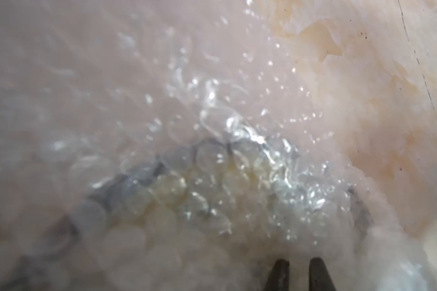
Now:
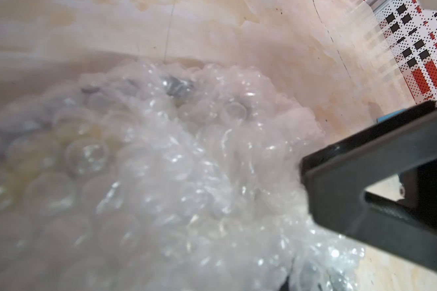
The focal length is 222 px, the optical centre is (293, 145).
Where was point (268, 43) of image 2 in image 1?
[348, 79]
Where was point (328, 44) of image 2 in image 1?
[413, 68]
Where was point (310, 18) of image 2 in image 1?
[397, 37]
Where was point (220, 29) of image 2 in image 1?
[301, 71]
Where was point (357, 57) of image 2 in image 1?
out of view
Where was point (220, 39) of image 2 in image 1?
[300, 84]
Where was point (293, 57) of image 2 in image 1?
[373, 91]
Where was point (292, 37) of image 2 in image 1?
[375, 65]
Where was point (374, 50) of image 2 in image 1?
out of view
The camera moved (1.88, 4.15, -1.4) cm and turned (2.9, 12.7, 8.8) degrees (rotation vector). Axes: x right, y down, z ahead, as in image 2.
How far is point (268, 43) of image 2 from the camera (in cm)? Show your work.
Same point in image 1: (348, 79)
Lens distortion: small, but non-square pixels can throw off triangulation
Depth ≈ 19.5 cm
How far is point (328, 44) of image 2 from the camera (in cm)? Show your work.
Same point in image 1: (413, 68)
Lens distortion: small, but non-square pixels can throw off triangulation
Depth ≈ 29.9 cm
